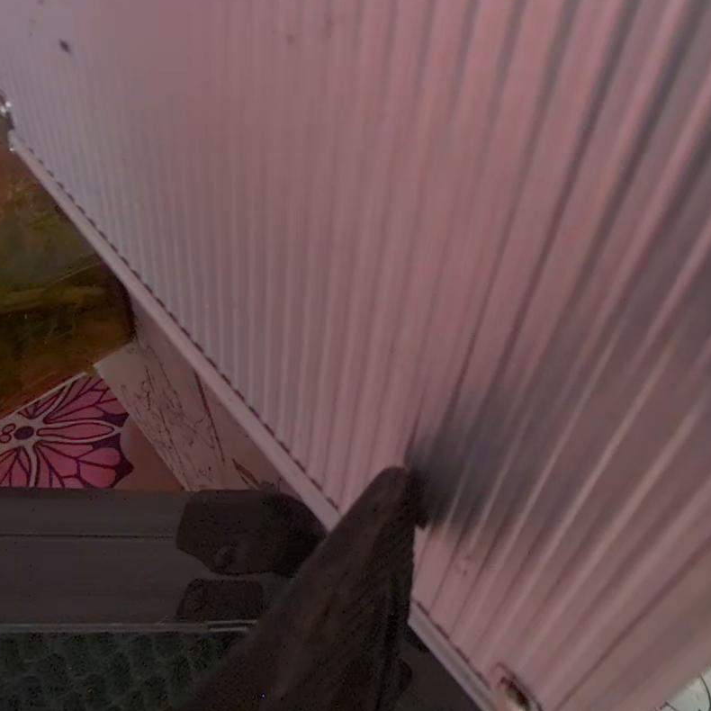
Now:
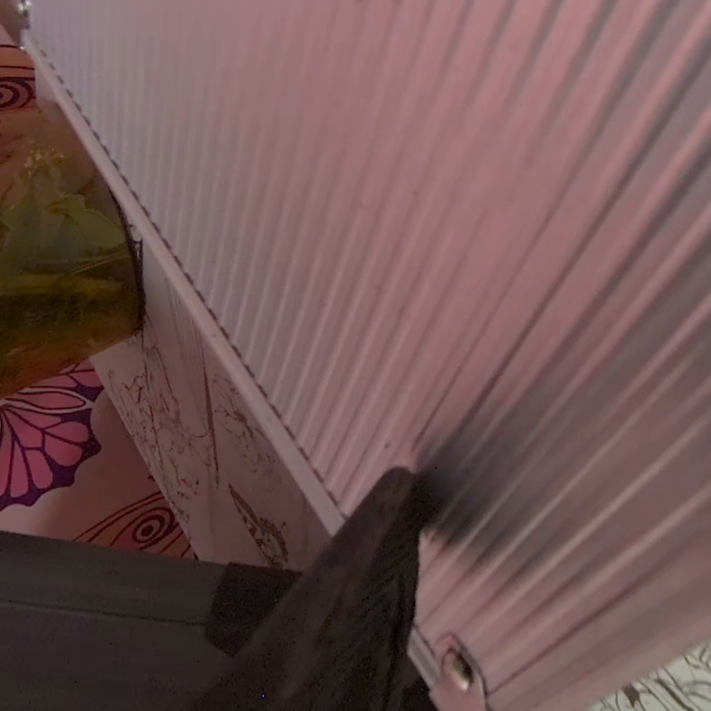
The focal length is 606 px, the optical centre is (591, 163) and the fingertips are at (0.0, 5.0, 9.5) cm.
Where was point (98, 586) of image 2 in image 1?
[75, 517]
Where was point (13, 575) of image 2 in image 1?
out of view
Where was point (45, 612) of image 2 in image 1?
[33, 541]
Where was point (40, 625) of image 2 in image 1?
[28, 552]
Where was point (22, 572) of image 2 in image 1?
[7, 512]
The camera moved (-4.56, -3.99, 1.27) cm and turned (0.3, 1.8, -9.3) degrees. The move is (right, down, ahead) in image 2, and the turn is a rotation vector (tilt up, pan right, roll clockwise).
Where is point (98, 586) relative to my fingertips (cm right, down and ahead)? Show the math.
Same point in image 1: (75, 517)
Lens distortion: small
Without the rotation = (75, 517) rotated by (-0.3, -1.8, 9.3) degrees = (-13, 439)
Disparity in y = 439 - 586 = -147 px
Pixels from centre = 439 - 163 = 276 px
Depth = (focal length * move down - pixels from centre * move ahead) / disparity = (606 * (-3.99) - 276 * 1.27) / (-147) = (-2417.94 - 350.52) / (-147) = -2768.46 / (-147) = 18.8 cm
Right of the camera ≈ -15.3 cm
Down from the camera ≈ 12.4 cm
Offset = (right, down, depth) - fingertips = (-15.3, 12.4, 18.8) - (0.0, 5.0, 9.5) = (-15.3, 7.4, 9.3) cm
Between the fingers? no
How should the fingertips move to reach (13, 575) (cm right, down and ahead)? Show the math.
Same point in image 1: out of view, so can't triangulate
Depth ≈ 19.3 cm
Right of the camera ≈ -18.4 cm
Down from the camera ≈ 12.4 cm
Offset = (right, down, depth) - fingertips = (-18.4, 12.4, 19.3) - (0.0, 5.0, 9.5) = (-18.4, 7.4, 9.8) cm
Between the fingers? no
